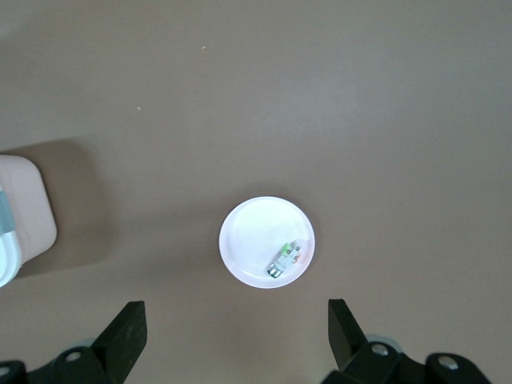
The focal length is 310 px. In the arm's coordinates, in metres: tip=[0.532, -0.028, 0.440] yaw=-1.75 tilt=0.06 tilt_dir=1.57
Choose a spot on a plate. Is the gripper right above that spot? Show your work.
Plate: at (266, 223)
Where the gripper would land: (263, 195)
Error right in the picture ≈ 0.004 m
Error up in the picture ≈ -0.055 m
Picture right, in the arm's axes = (cos(yaw), sin(yaw)) = (cos(-1.75), sin(-1.75)) = (-0.178, -0.984)
Picture up, in the arm's axes = (-sin(yaw), cos(yaw)) = (0.984, -0.178)
Move = error right · picture right + error up · picture up = 0.004 · (-0.178, -0.984) + (-0.055) · (0.984, -0.178) = (-0.055, 0.006) m
Goal = tip + move = (0.532, -0.028) + (-0.055, 0.006) = (0.477, -0.022) m
Distance to move = √((-0.055)² + 0.006²) = 0.055 m
Lined up (within 0.02 m)? 0.055 ≥ 0.02, so no
